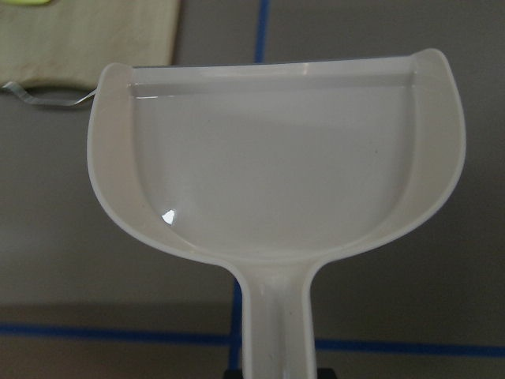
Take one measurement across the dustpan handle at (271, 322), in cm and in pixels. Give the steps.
Actual span ≈ 2.9 cm
Endpoints: (243, 323), (311, 321)
Span in the image = √((311 − 243)² + (323 − 321)²) = 68 px
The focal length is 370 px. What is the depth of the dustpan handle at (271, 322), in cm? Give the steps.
Distance = focal length × actual span / span in the image = 370 × 2.9 / 68 = 15.8 cm
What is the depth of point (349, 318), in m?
0.371
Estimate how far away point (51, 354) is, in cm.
35.6
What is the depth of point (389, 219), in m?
0.213
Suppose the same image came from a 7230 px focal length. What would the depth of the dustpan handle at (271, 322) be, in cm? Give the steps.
Distance = focal length × actual span / span in the image = 7230 × 2.9 / 68 = 308.3 cm
